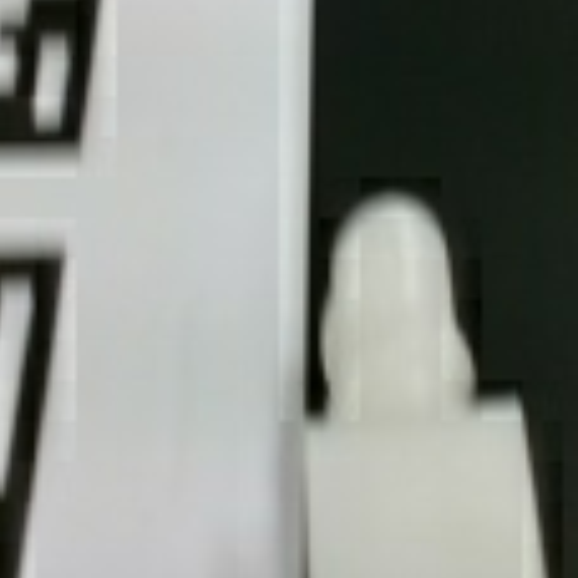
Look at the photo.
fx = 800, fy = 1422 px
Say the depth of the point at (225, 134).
0.173 m

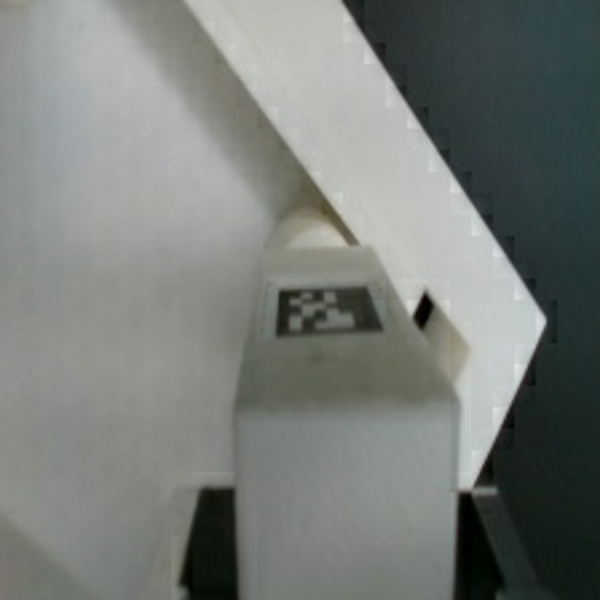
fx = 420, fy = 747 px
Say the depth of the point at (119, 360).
0.153 m

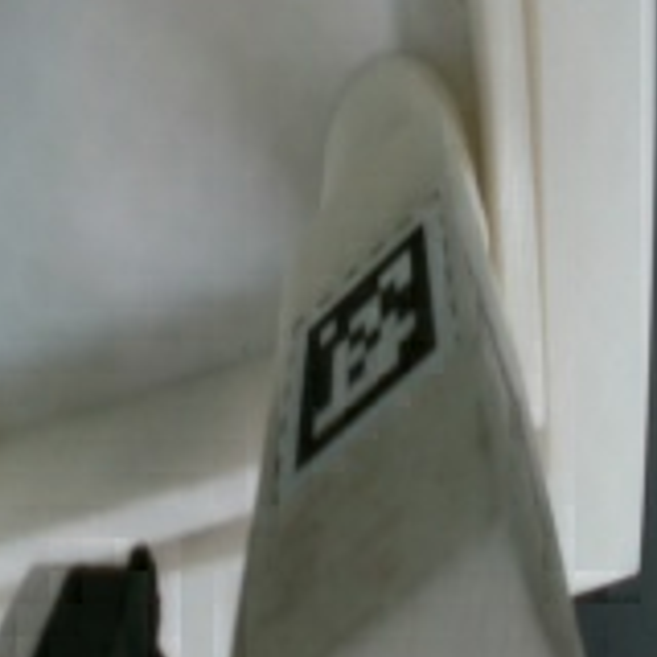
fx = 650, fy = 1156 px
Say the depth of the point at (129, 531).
0.147 m

